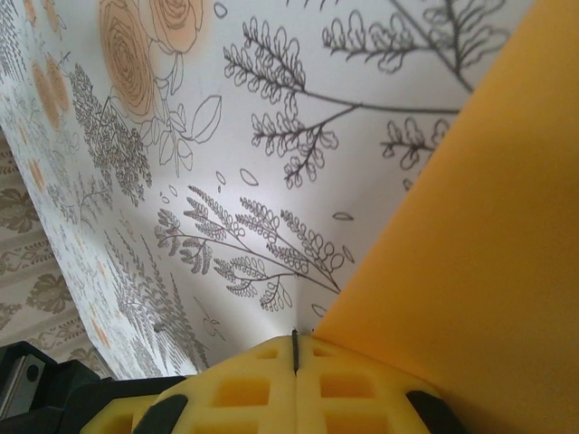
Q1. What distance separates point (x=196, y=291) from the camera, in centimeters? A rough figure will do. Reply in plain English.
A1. The distance from the camera to point (x=196, y=291) is 14 centimeters.

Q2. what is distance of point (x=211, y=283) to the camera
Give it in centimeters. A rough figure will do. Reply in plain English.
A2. Measured from the camera, point (x=211, y=283) is 13 centimeters away.

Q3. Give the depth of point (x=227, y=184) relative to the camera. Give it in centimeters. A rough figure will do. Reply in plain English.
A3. The depth of point (x=227, y=184) is 10 centimeters.

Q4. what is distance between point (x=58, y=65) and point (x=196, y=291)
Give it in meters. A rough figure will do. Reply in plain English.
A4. The distance separating point (x=58, y=65) and point (x=196, y=291) is roughly 0.14 meters.

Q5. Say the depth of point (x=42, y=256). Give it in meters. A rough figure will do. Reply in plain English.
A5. From the viewpoint of this photo, point (x=42, y=256) is 0.55 meters away.

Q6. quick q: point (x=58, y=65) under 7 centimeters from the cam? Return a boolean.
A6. false

